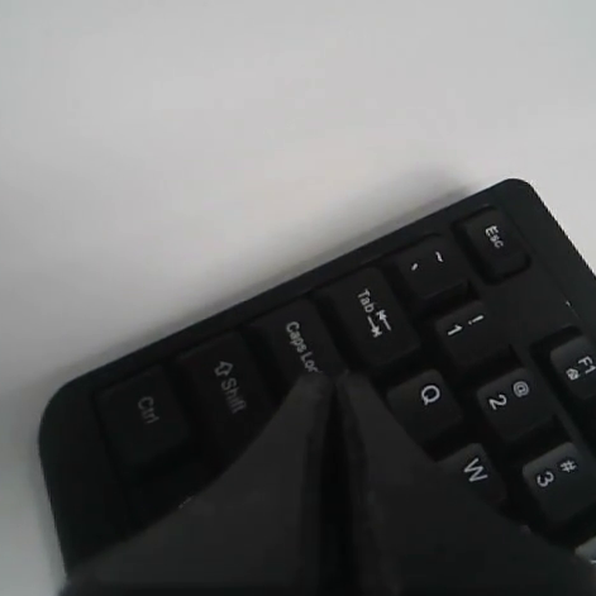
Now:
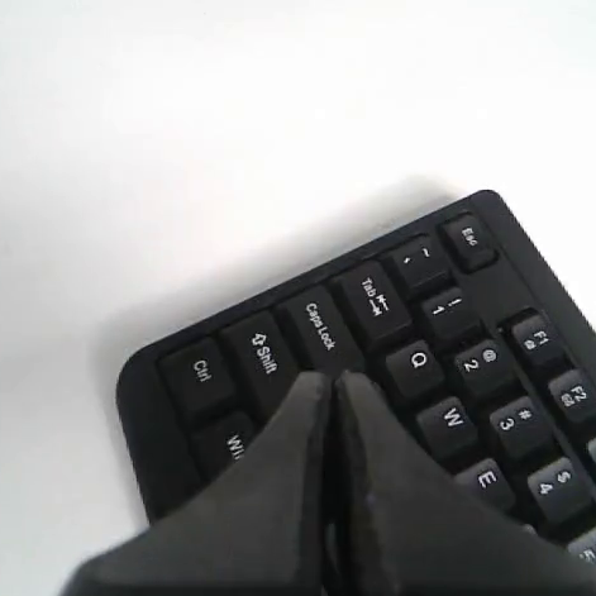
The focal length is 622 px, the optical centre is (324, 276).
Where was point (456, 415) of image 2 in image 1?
[478, 468]
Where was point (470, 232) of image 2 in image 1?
[494, 231]
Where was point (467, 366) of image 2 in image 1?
[492, 402]
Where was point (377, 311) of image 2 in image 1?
[377, 332]
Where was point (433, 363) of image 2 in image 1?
[448, 399]
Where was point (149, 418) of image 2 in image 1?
[79, 471]
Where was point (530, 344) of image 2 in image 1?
[573, 374]
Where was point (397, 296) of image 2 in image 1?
[403, 312]
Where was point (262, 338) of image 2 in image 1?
[228, 367]
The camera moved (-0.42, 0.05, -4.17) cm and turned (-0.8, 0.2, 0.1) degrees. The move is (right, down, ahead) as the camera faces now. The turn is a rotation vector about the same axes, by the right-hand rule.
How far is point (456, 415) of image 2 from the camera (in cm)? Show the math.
In image 1: (478, 468)
Lens distortion: small
Without the rotation = (478, 468) rotated by (0.8, -0.2, -0.1) degrees = (475, 458)
Shift in y = 458 − 415 = 43 px
Pixels from centre = 458 − 276 = 182 px
Depth = (focal length × move down − pixels from centre × move ahead) ÷ shift = (622 × 0.05 − 182 × (-4.17)) ÷ 43 = (31.1 − (-758.94)) ÷ 43 = 790.04 ÷ 43 = 18.4 cm
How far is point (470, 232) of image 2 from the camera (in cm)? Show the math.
In image 1: (494, 231)
Lens distortion: small
Without the rotation = (494, 231) rotated by (0.8, -0.2, -0.1) degrees = (492, 222)
Shift in x = 492 − 470 = 22 px
Pixels from centre = 492 − 324 = 168 px
Depth = (focal length × move right − pixels from centre × move ahead) ÷ shift = (622 × (-0.42) − 168 × (-4.17)) ÷ 22 = (-261.24 − (-700.56)) ÷ 22 = 439.32 ÷ 22 = 20.0 cm
